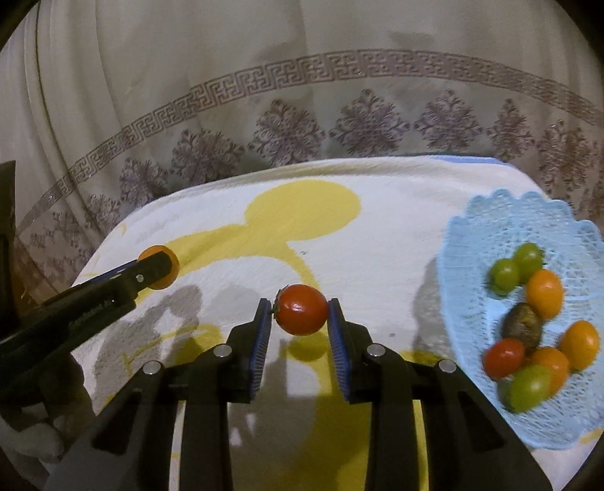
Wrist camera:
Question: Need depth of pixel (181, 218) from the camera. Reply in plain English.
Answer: Depth: 13.2 inches.

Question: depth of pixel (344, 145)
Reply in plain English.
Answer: Looks like 15.7 inches.

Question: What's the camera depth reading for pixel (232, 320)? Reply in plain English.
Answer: Close to 7.7 inches.

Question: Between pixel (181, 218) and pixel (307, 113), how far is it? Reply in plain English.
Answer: That's roughly 10.7 inches.

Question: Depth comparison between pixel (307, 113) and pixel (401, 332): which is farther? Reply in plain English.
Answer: I think pixel (307, 113).

